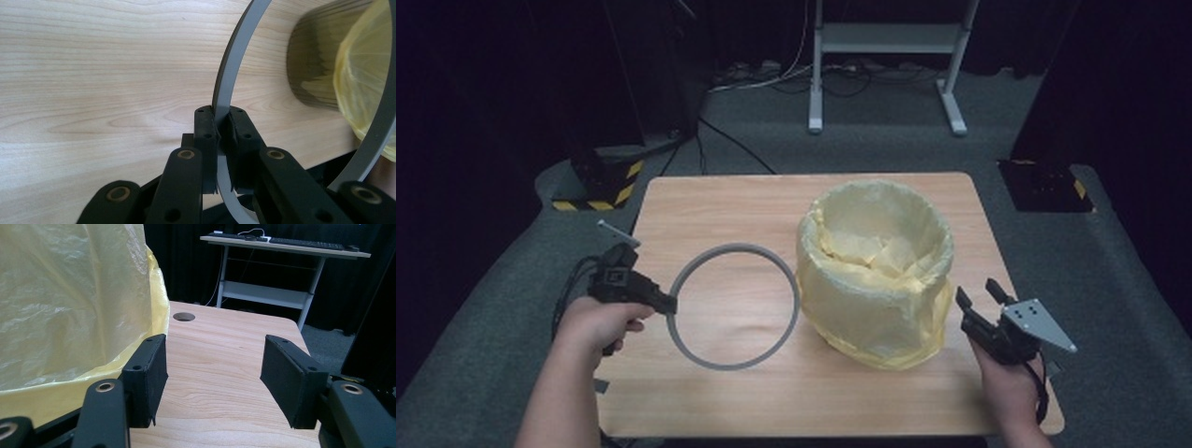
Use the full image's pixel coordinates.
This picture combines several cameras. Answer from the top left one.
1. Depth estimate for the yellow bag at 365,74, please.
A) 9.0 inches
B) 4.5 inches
A)
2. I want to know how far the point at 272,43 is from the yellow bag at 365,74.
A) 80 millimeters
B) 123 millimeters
B)
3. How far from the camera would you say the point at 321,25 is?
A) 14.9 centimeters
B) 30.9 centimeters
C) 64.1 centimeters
B)
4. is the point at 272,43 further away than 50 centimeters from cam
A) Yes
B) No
B)
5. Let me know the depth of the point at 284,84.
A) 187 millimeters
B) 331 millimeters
B)
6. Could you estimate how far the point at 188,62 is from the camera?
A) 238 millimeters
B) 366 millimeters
A)
